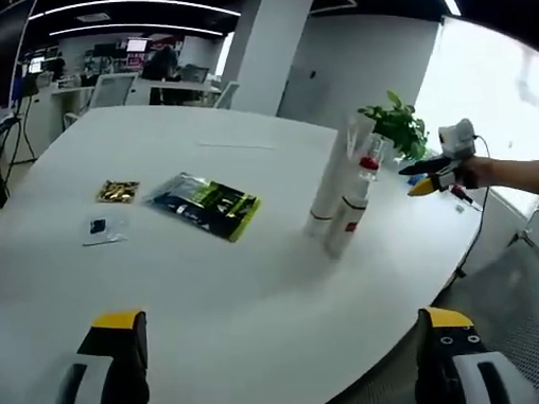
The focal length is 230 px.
<question>First claim: the shorter white bottle seen at [353, 203] is closer to the camera than the potted plant seen at [398, 125]. Second claim: the potted plant seen at [398, 125] is closer to the camera than the shorter white bottle seen at [353, 203]. Which should be rejected, the first claim or the second claim? Return JSON.</question>
<answer>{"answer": "the second claim"}</answer>
<question>If the arm slides the shorter white bottle seen at [353, 203] to the left in the image, does that move it toward or away from the gold packet seen at [122, 192]? Return JSON.</question>
<answer>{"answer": "toward"}</answer>
<question>If the gold packet seen at [122, 192] and the shorter white bottle seen at [353, 203] got mixed up and traded places, where would the shorter white bottle seen at [353, 203] sit relative to the gold packet seen at [122, 192] afterward, right or left? Return JSON.</question>
<answer>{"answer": "left"}</answer>
<question>If the true camera distance of the gold packet seen at [122, 192] were mistakenly recorded as the distance of the potted plant seen at [398, 125], would the recorded value for the potted plant seen at [398, 125] be too low or too high? Return JSON.</question>
<answer>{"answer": "too low"}</answer>
<question>Pulling the potted plant seen at [398, 125] to centre it in the picture: is the trailing edge its right or left side? Return JSON.</question>
<answer>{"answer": "right"}</answer>
